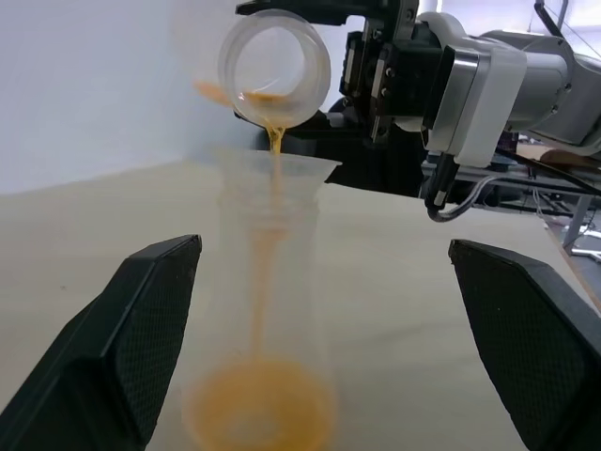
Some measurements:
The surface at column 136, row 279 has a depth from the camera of 6.8 cm.
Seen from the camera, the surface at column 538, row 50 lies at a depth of 20.1 cm.
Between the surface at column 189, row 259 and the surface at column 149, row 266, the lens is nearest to the surface at column 149, row 266.
